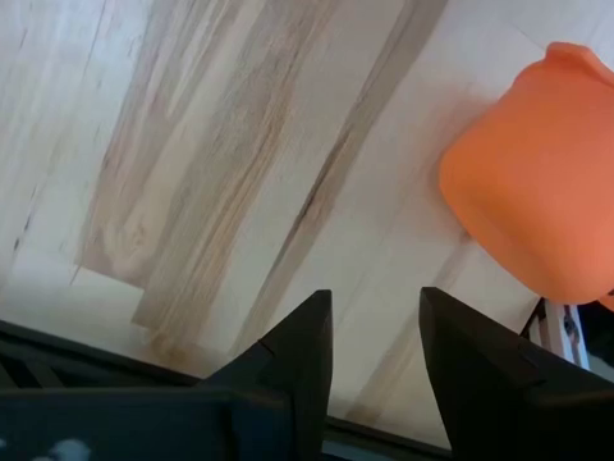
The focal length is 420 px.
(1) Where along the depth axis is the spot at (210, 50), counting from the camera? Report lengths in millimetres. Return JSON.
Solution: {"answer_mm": 156}
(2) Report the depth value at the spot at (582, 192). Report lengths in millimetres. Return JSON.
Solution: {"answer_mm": 129}
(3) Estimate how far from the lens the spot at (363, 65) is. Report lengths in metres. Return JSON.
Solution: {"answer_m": 0.171}
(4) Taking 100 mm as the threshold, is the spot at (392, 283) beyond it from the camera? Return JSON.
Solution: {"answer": true}
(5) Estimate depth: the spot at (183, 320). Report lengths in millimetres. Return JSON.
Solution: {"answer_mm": 180}
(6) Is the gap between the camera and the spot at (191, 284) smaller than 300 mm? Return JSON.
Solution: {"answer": true}
